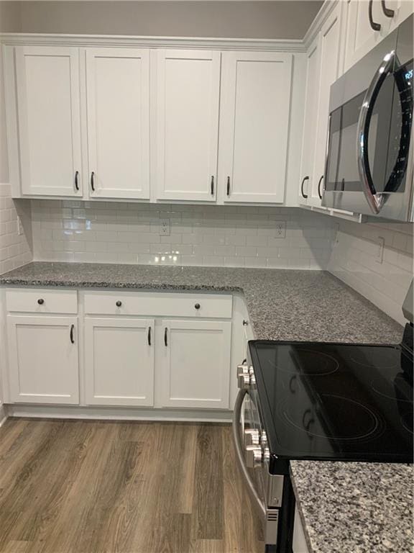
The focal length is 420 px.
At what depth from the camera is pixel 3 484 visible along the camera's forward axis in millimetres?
2107

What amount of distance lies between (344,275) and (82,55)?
208 cm

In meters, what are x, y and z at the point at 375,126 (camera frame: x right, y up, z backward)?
(0.47, 0.42, -1.17)

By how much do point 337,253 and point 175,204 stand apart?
1.16m

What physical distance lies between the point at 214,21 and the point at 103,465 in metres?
2.81

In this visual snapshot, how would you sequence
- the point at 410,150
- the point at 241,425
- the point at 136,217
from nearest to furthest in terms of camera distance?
the point at 410,150
the point at 241,425
the point at 136,217

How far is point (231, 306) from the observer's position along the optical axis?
2.55m

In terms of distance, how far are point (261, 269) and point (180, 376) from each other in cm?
95

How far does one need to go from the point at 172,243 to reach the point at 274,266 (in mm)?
763

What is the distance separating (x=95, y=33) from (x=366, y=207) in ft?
7.92

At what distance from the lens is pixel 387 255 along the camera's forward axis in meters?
1.99

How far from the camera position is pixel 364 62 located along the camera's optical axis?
1341 mm

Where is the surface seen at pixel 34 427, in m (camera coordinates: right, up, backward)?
(-1.07, -0.94, -2.65)

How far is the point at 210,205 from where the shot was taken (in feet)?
9.66

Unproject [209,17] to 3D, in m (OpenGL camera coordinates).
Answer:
(0.02, 1.70, -2.79)

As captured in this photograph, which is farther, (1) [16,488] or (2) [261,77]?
(2) [261,77]

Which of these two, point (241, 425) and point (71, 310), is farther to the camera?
point (71, 310)

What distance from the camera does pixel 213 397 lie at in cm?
267

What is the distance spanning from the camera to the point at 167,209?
3006mm

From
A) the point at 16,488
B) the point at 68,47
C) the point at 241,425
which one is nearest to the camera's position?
the point at 241,425

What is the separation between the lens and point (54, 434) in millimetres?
2572

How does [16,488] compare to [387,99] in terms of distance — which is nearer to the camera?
[387,99]

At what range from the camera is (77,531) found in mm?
1832
